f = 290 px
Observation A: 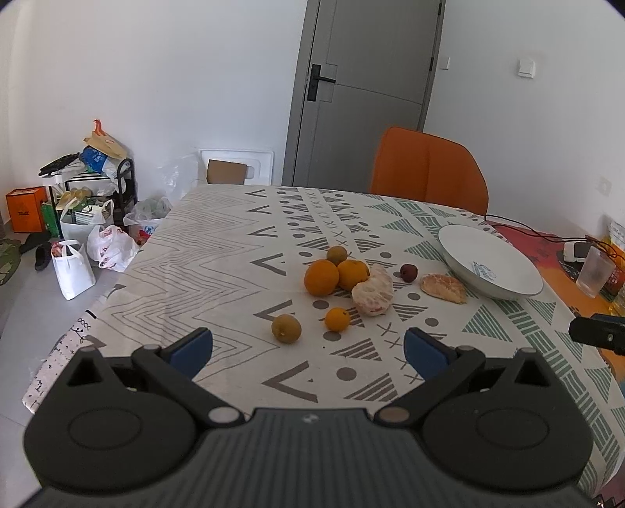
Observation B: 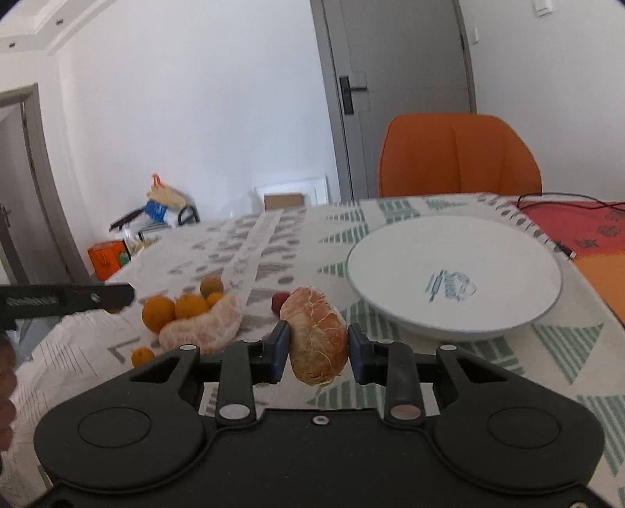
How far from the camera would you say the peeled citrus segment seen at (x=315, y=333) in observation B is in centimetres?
I'd say 12.6 centimeters.
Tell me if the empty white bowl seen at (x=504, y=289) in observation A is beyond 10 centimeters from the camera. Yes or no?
yes
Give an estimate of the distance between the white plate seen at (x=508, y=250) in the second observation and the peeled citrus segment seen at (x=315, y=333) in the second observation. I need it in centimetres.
They're about 25.0 centimeters apart.
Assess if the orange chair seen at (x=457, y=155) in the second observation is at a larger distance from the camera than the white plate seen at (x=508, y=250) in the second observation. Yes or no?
yes
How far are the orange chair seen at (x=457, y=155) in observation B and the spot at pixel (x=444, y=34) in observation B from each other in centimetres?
That's roughly 117.4 centimeters.
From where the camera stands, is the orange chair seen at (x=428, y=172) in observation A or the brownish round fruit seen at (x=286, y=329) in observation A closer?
The brownish round fruit is the nearer one.
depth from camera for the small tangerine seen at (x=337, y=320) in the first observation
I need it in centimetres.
Estimated at 28.0 centimeters.
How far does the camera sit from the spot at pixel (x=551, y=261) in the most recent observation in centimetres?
The camera is 21.1 centimeters from the spot at pixel (x=551, y=261) in the most recent observation.
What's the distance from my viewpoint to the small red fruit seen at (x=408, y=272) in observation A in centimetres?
Around 37.5 centimeters.
